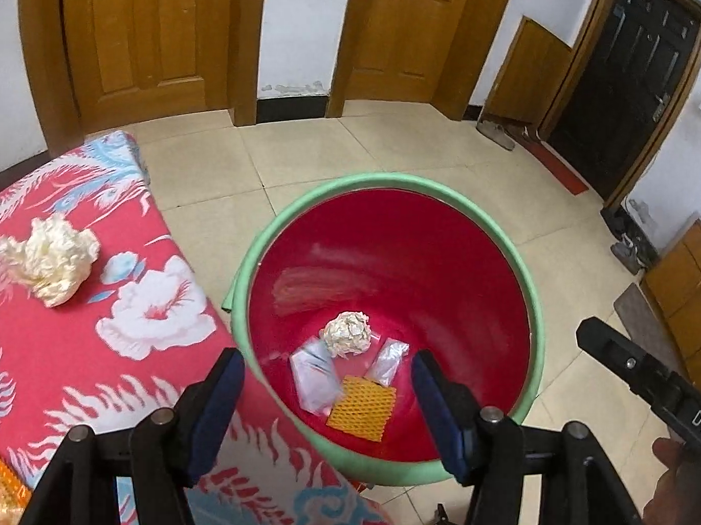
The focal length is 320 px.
**Question:** Would a 3.6in slot accommodate the paper wad widthwise?
**Answer:** Yes

**Question:** Ranking the paper wad and the basin by distance from the camera, which comes out farther?
**Answer:** The paper wad

**Question:** What distance is the red bin from the camera at?
**Answer:** 10.6in

**Question:** How far from the camera would you say the counter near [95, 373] is?
**Answer:** 4.8in

